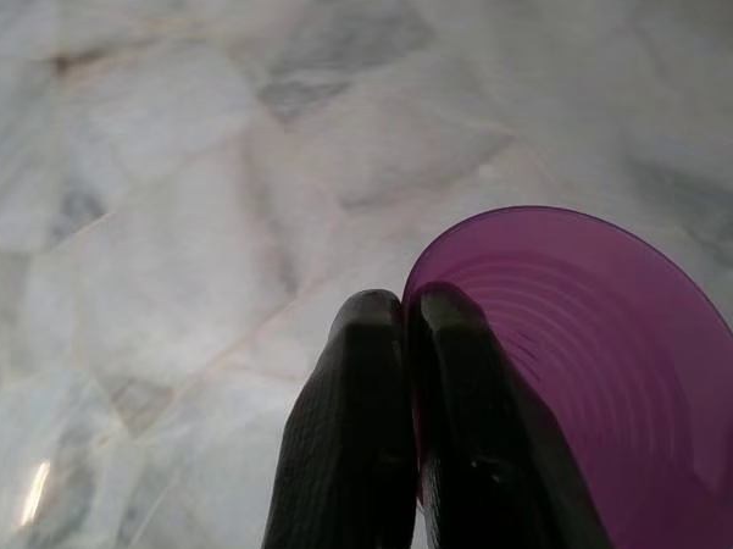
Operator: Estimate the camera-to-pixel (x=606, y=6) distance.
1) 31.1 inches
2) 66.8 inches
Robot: 1
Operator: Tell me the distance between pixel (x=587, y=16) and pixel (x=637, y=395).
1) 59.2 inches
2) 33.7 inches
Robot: 2
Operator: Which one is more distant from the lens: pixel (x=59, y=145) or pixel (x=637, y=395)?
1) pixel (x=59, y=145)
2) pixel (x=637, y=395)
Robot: 1
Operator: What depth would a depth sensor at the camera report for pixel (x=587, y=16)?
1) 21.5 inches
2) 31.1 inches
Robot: 2
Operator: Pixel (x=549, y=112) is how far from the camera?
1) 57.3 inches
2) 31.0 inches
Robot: 2
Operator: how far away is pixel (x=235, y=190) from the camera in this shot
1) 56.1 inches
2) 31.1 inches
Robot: 2
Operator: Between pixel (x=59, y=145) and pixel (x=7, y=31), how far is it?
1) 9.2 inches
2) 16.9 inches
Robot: 1
